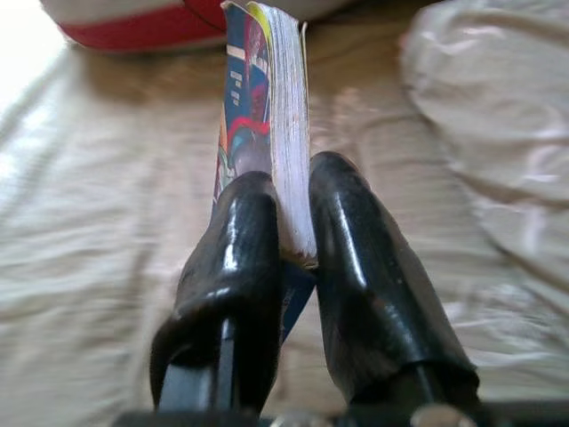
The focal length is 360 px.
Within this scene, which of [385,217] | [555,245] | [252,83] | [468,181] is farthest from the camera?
[468,181]

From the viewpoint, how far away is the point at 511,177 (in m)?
0.344

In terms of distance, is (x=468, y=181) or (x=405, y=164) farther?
(x=405, y=164)

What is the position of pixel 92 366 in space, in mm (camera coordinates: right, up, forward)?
(-195, -162, 368)

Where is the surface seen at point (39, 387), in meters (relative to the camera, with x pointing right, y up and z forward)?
(-0.246, -0.182, 0.364)

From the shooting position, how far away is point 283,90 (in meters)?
0.100

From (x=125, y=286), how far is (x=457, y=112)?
1.417 ft

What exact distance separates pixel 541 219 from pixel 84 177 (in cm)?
55.9

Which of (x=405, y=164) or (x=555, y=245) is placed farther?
(x=405, y=164)

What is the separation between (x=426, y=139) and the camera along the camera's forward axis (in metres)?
0.469

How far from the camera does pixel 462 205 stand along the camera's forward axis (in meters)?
0.405

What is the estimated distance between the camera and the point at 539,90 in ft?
1.169

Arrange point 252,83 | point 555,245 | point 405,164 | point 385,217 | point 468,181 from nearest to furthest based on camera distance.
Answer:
point 385,217 < point 252,83 < point 555,245 < point 468,181 < point 405,164

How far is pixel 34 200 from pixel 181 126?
23.0 cm

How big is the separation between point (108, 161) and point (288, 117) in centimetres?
50.0

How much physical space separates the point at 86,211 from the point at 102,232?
4.8 centimetres

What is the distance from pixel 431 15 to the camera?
0.461m

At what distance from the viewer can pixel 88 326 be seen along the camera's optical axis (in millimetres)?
390

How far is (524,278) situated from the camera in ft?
1.099

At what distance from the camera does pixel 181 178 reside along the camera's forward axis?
0.488m

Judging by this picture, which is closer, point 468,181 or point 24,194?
point 468,181

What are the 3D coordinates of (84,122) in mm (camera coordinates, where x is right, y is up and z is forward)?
(-317, 141, 575)

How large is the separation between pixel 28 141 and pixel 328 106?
475 mm
